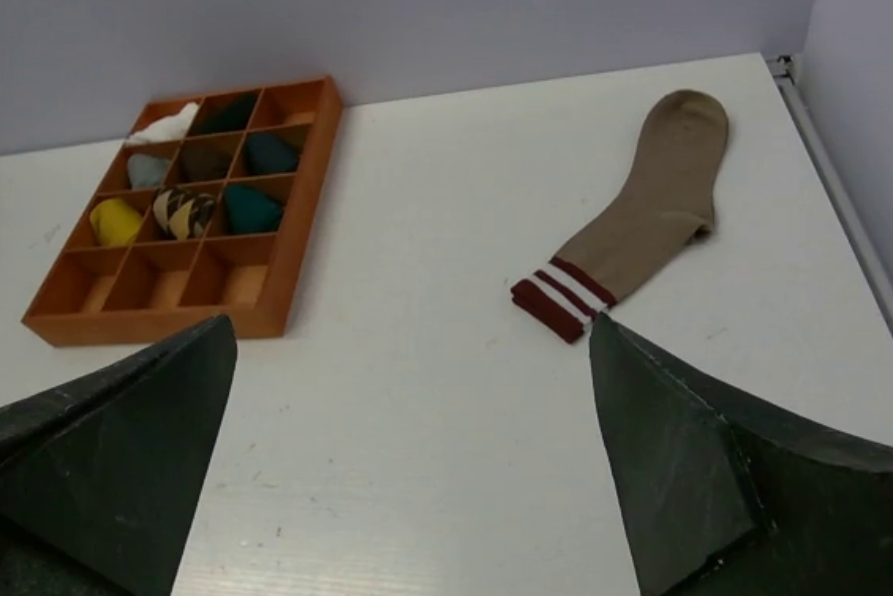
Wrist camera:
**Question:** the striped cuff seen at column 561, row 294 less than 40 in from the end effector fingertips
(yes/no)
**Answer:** yes

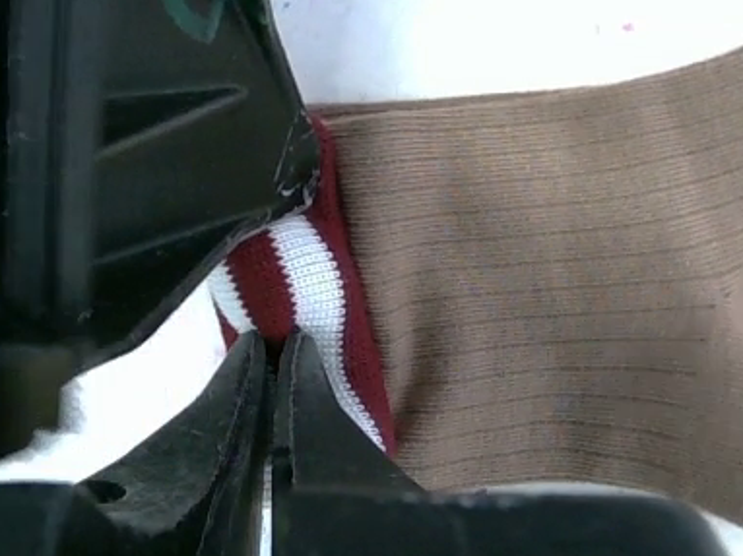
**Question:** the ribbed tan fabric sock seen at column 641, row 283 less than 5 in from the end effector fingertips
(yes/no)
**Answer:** yes

